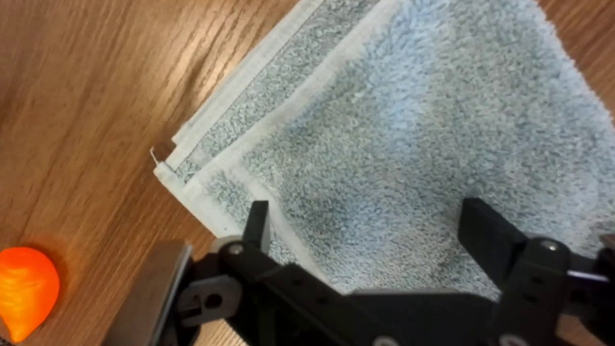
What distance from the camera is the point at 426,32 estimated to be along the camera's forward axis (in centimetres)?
15.8

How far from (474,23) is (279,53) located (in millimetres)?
88

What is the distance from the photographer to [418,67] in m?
0.163

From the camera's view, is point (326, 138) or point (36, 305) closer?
point (326, 138)

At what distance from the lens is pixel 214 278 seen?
106 millimetres

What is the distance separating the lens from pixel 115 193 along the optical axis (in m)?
0.215

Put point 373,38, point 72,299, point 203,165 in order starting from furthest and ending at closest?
point 72,299
point 203,165
point 373,38

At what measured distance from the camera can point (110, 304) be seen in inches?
9.69

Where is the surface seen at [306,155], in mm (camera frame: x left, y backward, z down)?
(1, -187, -10)

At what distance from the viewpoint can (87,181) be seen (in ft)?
0.707

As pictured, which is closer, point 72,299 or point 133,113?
point 133,113

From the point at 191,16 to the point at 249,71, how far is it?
0.125 feet

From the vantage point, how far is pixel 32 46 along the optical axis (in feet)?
0.631

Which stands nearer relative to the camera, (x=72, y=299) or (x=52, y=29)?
(x=52, y=29)

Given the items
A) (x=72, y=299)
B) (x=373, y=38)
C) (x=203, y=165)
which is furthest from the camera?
(x=72, y=299)

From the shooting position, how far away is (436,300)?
91mm

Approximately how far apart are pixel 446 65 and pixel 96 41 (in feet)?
0.581

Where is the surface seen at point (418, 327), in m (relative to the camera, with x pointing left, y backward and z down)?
(-0.026, -0.082, 0.035)

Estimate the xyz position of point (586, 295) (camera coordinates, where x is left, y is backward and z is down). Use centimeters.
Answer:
(-8.6, -10.9, 3.7)

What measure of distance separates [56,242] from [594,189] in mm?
312

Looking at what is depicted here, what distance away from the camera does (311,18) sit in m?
0.164

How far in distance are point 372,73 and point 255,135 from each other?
67 millimetres
